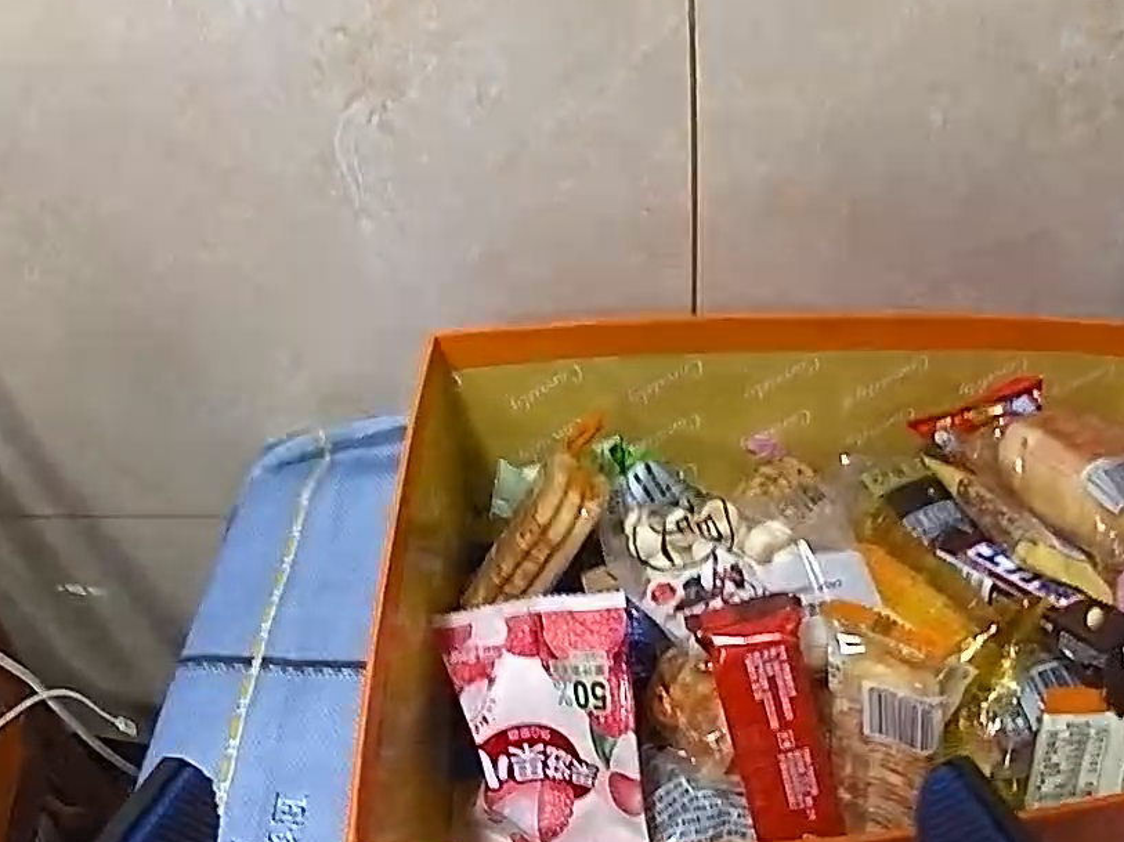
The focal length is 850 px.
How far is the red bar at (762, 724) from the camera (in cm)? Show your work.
Physical span ≈ 2.9 cm
Edge pixels: (728, 733), (823, 710)
Span in the image = √((823 - 728)² + (733 - 710)²) = 98 px
Distance from the camera = focal length × physical span / span in the image = 850 × 2.9 / 98 = 25.2 cm
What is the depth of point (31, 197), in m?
0.35
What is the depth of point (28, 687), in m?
0.48
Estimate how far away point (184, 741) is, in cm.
35.6
